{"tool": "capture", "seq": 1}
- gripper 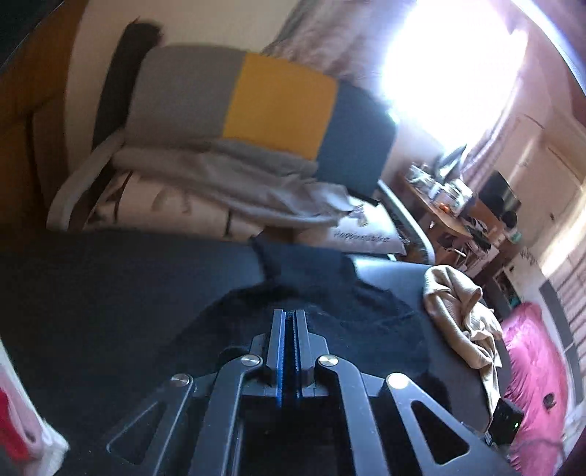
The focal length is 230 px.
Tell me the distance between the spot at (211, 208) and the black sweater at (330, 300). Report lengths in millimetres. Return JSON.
{"answer_mm": 407}

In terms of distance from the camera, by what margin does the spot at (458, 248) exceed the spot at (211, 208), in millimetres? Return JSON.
{"answer_mm": 695}

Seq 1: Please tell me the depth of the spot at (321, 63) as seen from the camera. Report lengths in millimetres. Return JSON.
{"answer_mm": 674}

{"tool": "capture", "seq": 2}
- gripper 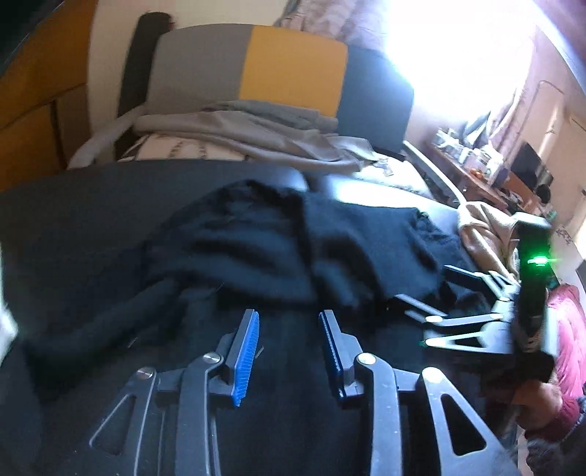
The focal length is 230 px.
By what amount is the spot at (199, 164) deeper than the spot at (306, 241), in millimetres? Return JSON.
{"answer_mm": 109}

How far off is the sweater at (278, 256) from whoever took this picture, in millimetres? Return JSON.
{"answer_mm": 211}

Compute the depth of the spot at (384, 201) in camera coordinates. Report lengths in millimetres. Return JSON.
{"answer_mm": 382}

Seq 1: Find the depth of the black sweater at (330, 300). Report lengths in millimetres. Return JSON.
{"answer_mm": 381}

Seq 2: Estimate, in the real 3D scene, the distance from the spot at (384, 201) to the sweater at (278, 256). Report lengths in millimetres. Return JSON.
{"answer_mm": 272}

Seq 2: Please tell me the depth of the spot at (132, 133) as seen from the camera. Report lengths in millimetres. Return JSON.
{"answer_mm": 559}

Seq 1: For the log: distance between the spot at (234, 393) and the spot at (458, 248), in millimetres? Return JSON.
{"answer_mm": 1739}

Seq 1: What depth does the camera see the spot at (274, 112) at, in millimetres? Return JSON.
{"answer_mm": 697}

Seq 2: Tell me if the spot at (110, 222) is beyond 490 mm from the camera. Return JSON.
{"answer": false}

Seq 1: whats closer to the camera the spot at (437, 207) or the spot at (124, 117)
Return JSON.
{"answer": "spot at (124, 117)"}

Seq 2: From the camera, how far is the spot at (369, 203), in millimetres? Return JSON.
{"answer_mm": 363}

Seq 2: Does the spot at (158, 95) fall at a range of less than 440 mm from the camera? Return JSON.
{"answer": false}

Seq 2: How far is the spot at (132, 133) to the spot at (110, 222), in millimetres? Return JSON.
{"answer_mm": 603}

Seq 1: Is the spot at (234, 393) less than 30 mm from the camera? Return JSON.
{"answer": false}

